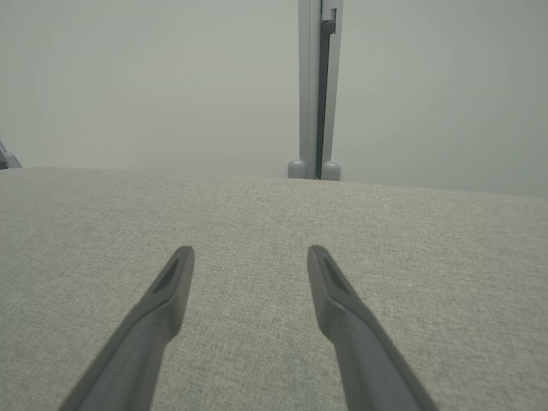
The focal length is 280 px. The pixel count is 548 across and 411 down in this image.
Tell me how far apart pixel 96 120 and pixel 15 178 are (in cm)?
38.6

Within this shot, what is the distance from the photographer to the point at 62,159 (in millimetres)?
829

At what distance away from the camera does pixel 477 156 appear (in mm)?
551

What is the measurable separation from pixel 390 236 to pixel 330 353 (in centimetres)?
11.2

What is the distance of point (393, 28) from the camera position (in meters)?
0.477

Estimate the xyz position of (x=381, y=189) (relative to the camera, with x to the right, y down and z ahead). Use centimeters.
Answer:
(10.5, -1.5, 29.2)

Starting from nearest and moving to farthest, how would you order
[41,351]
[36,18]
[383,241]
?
1. [41,351]
2. [383,241]
3. [36,18]

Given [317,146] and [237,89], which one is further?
[317,146]

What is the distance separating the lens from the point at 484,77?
0.483 meters

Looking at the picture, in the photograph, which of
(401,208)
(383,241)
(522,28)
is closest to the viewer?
(383,241)

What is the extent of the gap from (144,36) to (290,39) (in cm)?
29.9

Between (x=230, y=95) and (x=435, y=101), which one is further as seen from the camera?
(x=230, y=95)

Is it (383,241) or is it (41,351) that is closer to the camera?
(41,351)

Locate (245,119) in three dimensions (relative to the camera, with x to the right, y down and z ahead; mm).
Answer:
(-63, -185, 622)

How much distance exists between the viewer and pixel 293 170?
65.8 cm

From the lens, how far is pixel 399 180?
0.613 meters

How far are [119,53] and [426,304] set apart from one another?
28.43 inches

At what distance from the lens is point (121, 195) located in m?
0.302

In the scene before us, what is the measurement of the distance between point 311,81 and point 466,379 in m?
0.531

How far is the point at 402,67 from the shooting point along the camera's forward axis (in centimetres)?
50.4

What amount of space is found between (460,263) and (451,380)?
0.087 metres

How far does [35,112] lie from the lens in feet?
2.458

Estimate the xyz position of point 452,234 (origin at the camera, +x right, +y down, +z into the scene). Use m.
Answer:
(0.133, 0.022, 0.222)
